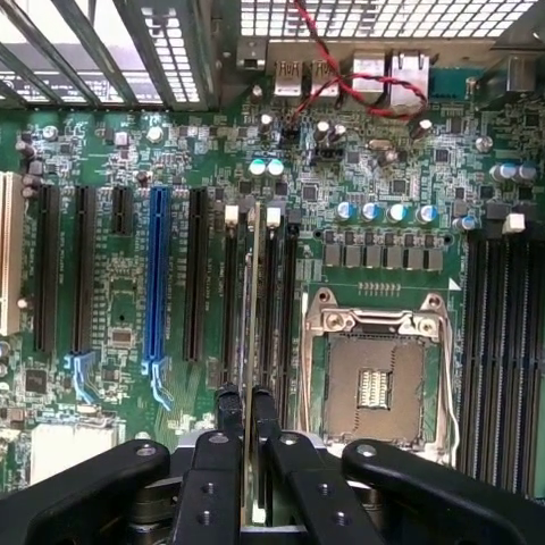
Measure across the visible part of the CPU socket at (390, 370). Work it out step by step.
Actual size ≈ 7.5 cm
Endpoints: (302, 366), (447, 374)
Size in the image = √((447 − 302)² + (374 − 366)²) = 145 px
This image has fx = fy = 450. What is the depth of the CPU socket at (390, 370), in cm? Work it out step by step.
Depth = focal length × actual size / size in the image = 450 × 7.5 / 145 = 23.3 cm
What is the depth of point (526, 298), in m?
0.226
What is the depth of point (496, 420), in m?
0.228
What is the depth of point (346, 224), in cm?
23.3
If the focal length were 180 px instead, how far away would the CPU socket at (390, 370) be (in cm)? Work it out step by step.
Depth = focal length × actual size / size in the image = 180 × 7.5 / 145 = 9.3 cm
